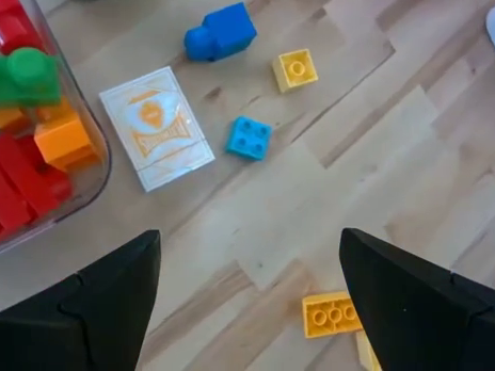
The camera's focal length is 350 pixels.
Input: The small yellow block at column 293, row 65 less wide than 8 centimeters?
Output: yes
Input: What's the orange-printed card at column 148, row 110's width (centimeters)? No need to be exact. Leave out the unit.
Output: 6
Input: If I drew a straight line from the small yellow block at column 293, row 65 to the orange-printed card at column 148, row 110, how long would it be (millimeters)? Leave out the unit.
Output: 144
